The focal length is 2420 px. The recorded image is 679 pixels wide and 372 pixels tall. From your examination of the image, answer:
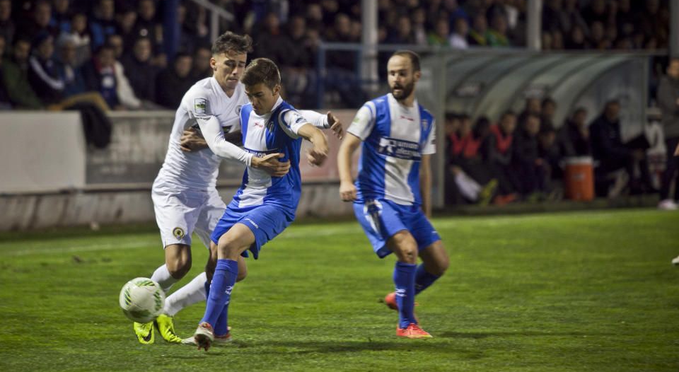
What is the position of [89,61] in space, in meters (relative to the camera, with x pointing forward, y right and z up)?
(28.58, -2.95, 1.48)

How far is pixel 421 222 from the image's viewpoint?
1498 cm

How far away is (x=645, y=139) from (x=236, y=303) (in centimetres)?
2086

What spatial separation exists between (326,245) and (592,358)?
478 inches

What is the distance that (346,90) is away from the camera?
32967 mm

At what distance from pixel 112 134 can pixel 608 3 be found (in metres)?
21.0

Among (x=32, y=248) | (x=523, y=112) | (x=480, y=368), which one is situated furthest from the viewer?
(x=523, y=112)

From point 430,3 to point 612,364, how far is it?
27.9 metres

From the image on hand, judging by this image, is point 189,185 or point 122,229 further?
point 122,229

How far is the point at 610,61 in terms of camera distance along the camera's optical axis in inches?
1490

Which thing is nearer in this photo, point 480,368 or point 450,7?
point 480,368

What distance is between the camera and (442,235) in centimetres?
2716

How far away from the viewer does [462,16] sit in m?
40.6

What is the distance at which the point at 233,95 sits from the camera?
14149mm

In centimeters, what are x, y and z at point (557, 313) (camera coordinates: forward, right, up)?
(1634, 147, -86)

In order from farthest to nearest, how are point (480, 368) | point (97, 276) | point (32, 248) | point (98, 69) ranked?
point (98, 69) → point (32, 248) → point (97, 276) → point (480, 368)

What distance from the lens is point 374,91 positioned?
3359 cm

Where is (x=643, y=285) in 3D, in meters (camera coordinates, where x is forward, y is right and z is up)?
(19.09, 2.40, -0.78)

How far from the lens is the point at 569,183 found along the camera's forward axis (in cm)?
3559

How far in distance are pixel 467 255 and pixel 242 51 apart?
32.7ft

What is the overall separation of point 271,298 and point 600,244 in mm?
8105

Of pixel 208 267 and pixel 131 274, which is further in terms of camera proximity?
pixel 131 274

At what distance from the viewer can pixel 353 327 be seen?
49.6 ft
